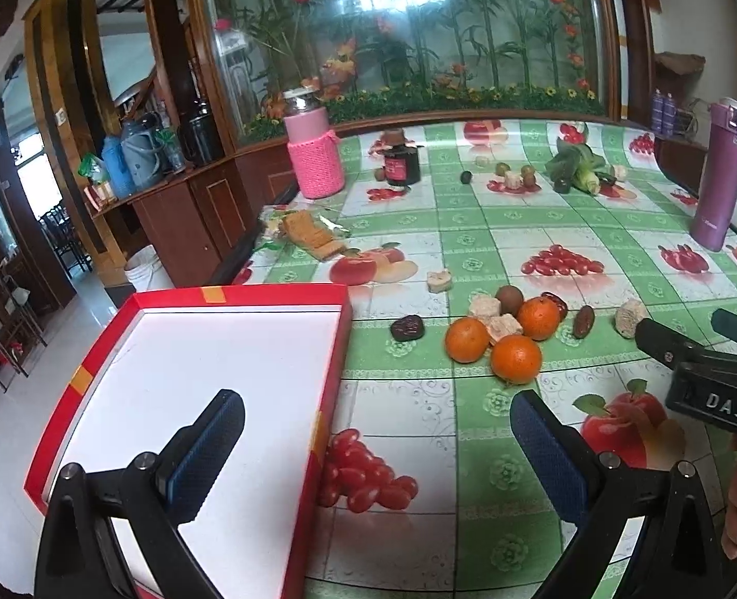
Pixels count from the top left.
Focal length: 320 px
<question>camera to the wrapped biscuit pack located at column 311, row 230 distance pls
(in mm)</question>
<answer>About 376 millimeters.</answer>
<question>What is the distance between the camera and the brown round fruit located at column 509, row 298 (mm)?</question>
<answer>About 226 millimeters.</answer>
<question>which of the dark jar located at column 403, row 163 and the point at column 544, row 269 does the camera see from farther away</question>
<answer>The dark jar located at column 403, row 163.</answer>
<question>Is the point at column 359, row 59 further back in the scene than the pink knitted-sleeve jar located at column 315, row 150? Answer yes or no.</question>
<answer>Yes.</answer>
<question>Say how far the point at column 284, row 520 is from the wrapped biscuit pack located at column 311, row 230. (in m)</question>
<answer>About 0.311 meters.</answer>
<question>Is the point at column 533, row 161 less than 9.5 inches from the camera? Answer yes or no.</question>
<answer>No.</answer>
